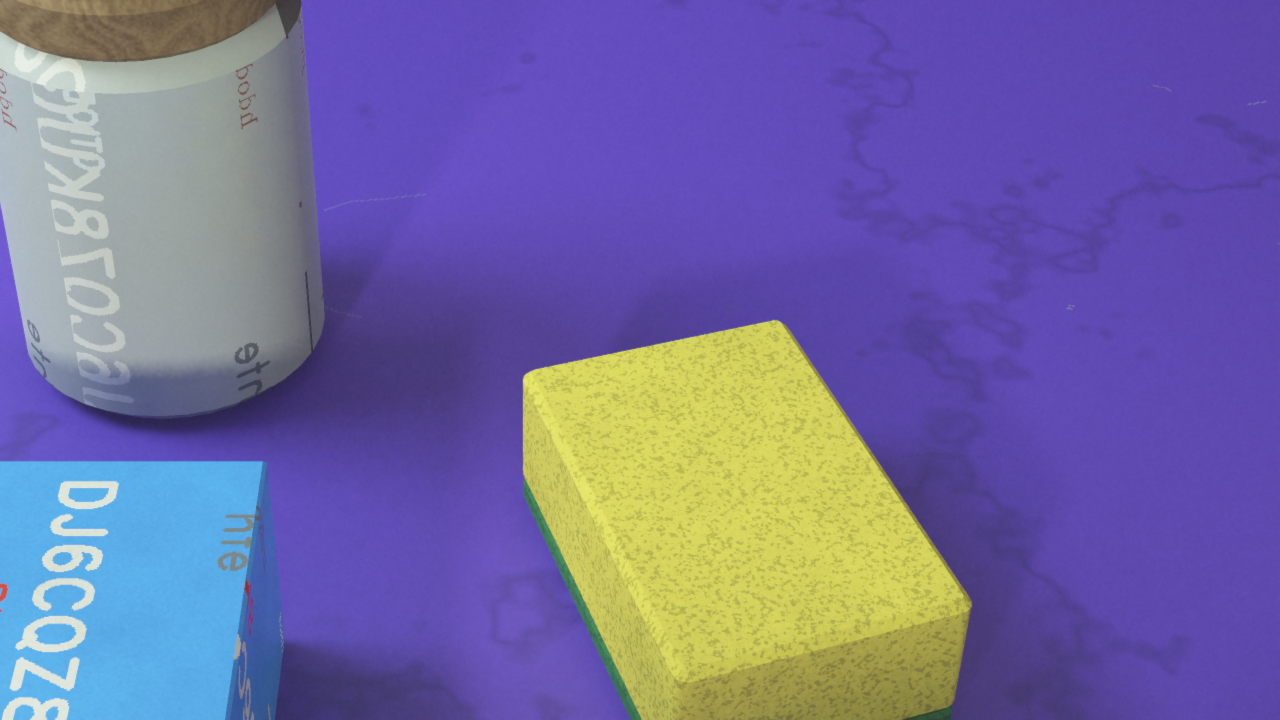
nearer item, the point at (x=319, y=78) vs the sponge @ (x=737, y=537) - The sponge @ (x=737, y=537)
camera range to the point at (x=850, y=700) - 18.0 inches
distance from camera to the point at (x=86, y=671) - 16.1 inches
